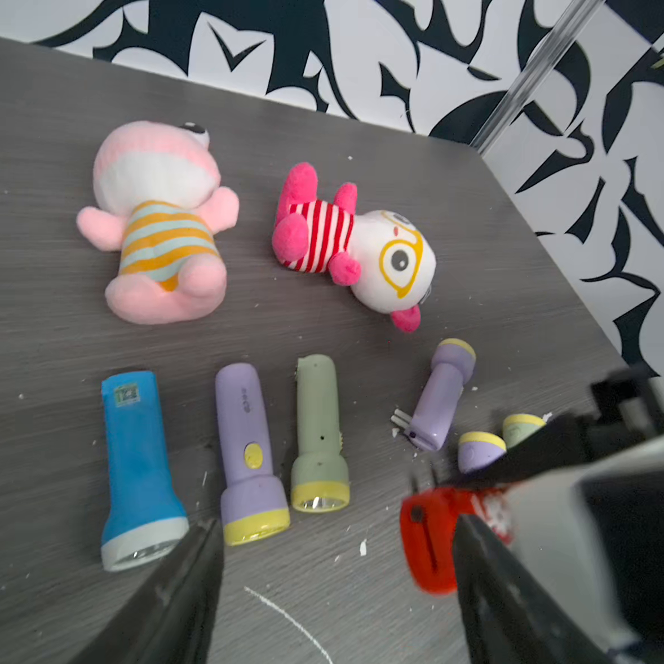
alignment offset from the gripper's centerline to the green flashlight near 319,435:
left 1.0 cm / down 12.4 cm
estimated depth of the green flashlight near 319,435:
30.5 cm
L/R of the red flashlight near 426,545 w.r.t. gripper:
right
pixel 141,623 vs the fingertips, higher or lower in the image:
lower
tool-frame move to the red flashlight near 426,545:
right 4.0 cm / down 6.1 cm / forward 4.0 cm
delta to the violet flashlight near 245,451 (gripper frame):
left 6.1 cm / down 10.6 cm / forward 13.8 cm
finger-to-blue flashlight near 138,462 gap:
19.3 cm
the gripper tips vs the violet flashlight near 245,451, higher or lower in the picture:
lower
